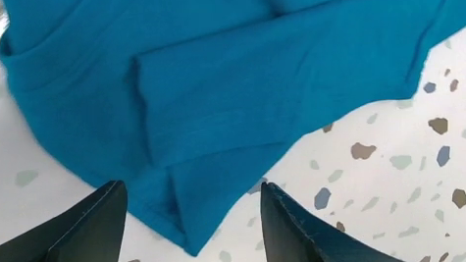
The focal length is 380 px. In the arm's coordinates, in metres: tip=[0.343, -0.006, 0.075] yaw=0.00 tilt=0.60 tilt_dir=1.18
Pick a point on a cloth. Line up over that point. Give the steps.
Cloth: pixel (197, 26)
Going straight down, the gripper lands at: (170, 143)
Gap right in the picture ~ 0.016 m
Gap up in the picture ~ 0.058 m
Picture right, in the arm's axes = (cos(yaw), sin(yaw)) = (cos(0.00), sin(0.00)) = (1.000, 0.000)
Picture up, in the arm's axes = (-sin(yaw), cos(yaw)) = (0.000, 1.000)
Move = gap right * picture right + gap up * picture up = 0.016 * (1.000, 0.000) + 0.058 * (0.000, 1.000) = (0.016, 0.058) m
New position = tip + move = (0.343, -0.006) + (0.016, 0.058) = (0.359, 0.052) m
Distance to move = sqrt(0.016**2 + 0.058**2) = 0.060 m
Already lined up (within 0.02 m)? 0.060 >= 0.02, so no
